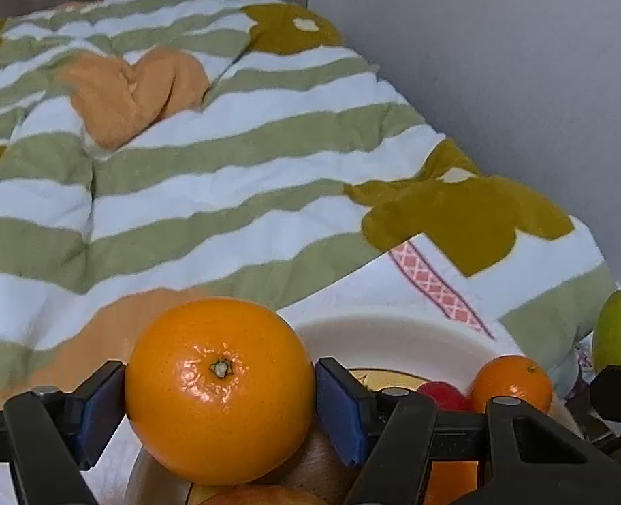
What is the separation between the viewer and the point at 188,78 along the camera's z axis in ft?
2.298

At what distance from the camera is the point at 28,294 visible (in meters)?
0.411

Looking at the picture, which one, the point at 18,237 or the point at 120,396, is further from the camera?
the point at 18,237

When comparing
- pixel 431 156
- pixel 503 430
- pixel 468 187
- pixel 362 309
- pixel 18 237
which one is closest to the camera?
pixel 503 430

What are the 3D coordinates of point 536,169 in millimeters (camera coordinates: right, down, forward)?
(376, -133, 769)

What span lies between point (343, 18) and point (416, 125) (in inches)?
20.21

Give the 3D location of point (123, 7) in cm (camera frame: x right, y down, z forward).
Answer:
(-36.6, -51.0, 90.7)

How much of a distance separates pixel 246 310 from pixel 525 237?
387mm

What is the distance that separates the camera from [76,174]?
1.776 ft

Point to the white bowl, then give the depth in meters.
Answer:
[391,336], 0.236 meters

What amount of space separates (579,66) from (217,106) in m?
0.537

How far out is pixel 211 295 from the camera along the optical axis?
0.443 meters

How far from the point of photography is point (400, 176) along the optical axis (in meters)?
0.640

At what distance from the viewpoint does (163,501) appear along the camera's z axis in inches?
6.42

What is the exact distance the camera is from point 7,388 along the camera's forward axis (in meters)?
0.360

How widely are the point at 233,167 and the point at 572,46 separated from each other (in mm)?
521

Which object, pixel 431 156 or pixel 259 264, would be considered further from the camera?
pixel 431 156

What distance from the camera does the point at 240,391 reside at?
0.419 ft
